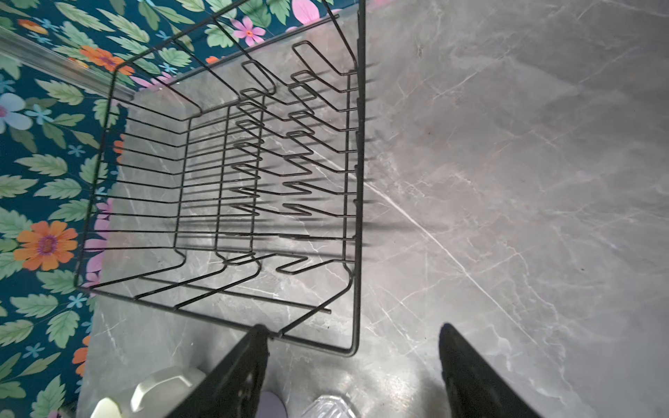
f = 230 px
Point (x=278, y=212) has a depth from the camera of 33.5 cm.
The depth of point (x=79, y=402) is 51.0 cm.
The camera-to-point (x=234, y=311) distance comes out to 36.2 cm.
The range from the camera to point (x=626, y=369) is 18.4 cm.
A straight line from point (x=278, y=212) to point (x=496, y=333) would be 28.4 cm long.
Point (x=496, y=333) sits 22.2 cm from the camera.
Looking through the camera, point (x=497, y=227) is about 23.3 cm away.
